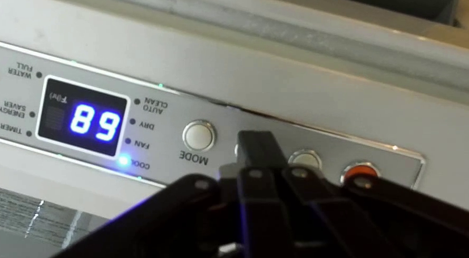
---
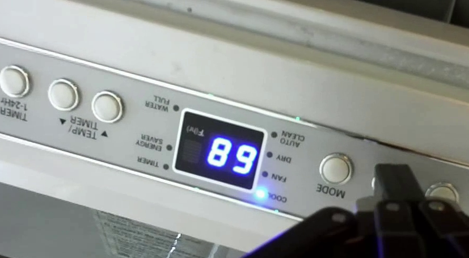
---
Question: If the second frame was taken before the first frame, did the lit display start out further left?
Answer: no

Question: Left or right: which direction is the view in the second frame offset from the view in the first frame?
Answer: left

